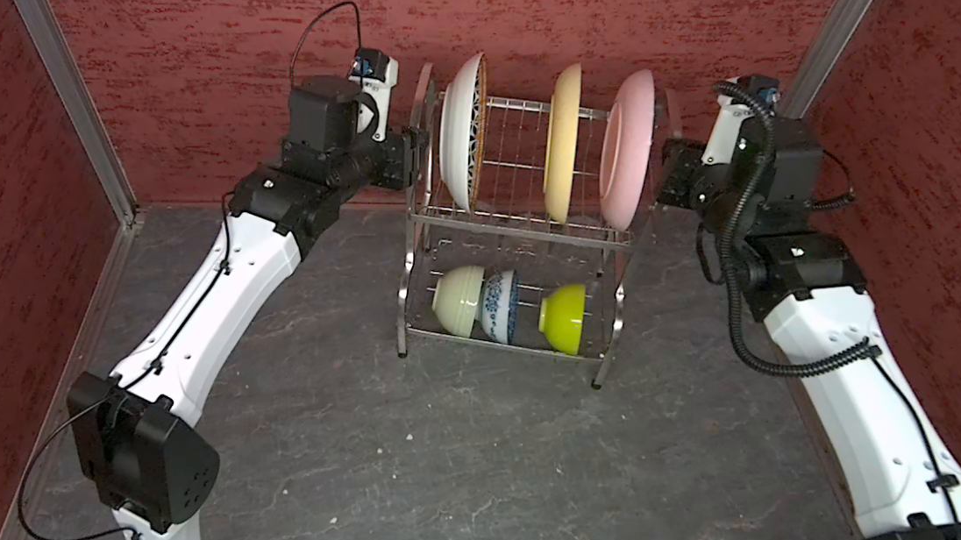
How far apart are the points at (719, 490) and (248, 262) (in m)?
0.752
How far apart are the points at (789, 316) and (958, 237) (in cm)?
45.4
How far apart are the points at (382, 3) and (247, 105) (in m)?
0.299
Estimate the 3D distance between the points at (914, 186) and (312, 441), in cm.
88.9
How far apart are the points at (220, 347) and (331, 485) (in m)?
0.452
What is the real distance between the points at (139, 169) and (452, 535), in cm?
85.8
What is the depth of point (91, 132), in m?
1.103
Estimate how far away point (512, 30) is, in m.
0.971
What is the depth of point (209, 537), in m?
0.850
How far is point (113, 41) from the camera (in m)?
0.995
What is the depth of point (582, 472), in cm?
91.0
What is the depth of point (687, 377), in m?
1.004
